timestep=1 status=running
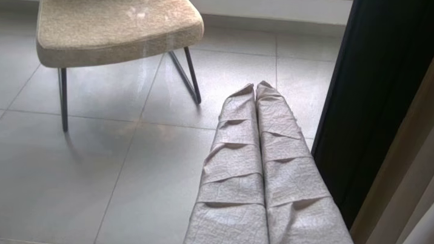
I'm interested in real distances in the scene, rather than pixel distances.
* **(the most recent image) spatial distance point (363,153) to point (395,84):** 146 millimeters
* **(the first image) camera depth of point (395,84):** 589 millimeters
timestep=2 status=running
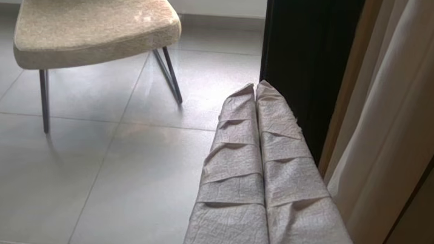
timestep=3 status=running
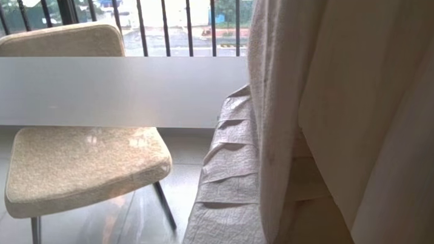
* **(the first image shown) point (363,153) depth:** 683 millimeters
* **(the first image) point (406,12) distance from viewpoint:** 517 millimeters
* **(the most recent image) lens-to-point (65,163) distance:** 1522 millimeters
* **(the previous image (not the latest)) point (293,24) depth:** 539 millimeters
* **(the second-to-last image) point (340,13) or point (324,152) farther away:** Point (324,152)
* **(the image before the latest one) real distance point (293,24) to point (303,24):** 14 millimeters
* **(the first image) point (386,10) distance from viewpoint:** 519 millimeters
